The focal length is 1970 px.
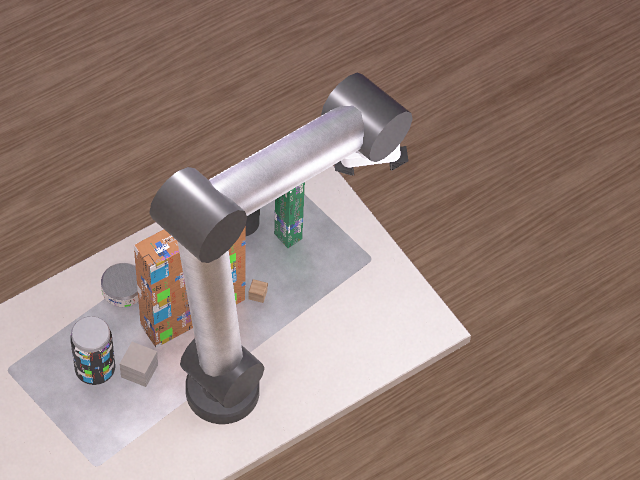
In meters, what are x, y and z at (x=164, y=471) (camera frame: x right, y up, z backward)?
(-0.287, -0.427, -3.633)

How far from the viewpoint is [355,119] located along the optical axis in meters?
3.309

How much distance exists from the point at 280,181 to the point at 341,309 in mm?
675

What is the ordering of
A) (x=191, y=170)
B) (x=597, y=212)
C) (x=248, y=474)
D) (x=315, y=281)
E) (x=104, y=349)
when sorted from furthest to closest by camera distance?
(x=597, y=212) > (x=248, y=474) > (x=315, y=281) > (x=104, y=349) > (x=191, y=170)

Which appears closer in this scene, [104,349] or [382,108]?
[382,108]

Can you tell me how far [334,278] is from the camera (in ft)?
12.703

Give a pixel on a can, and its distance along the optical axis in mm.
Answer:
(120,285), 3806 mm

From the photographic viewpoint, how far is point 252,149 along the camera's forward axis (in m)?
5.040

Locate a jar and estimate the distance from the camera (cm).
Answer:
(92, 350), 361.6 cm

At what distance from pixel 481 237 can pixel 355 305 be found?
3.723ft

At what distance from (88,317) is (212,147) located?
57.12 inches

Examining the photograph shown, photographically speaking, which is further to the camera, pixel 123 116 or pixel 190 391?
pixel 123 116

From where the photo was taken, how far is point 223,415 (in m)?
3.662

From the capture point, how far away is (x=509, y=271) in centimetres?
486.5

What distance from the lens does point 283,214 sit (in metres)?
3.826

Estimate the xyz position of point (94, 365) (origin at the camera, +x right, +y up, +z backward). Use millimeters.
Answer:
(-419, -233, -3657)

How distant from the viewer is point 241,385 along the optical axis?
361.0 cm

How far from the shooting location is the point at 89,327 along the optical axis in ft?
11.929

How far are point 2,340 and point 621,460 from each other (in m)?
1.579
